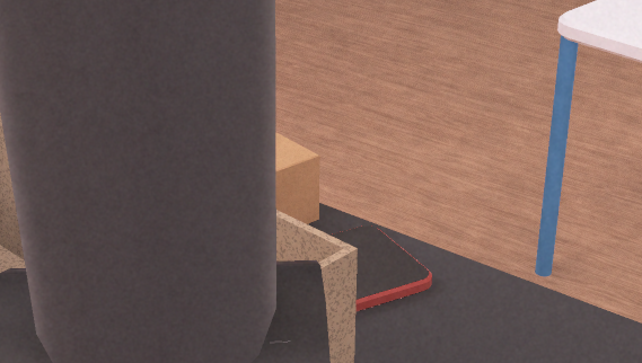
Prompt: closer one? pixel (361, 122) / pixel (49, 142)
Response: pixel (49, 142)

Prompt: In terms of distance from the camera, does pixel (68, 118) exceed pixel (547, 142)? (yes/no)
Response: no

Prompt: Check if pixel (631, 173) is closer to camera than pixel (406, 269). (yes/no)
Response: no

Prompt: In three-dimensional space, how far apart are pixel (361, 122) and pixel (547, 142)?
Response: about 40.3 centimeters

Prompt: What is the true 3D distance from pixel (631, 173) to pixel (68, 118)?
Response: about 221.1 centimeters

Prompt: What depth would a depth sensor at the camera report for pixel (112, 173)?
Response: about 25.0 centimeters

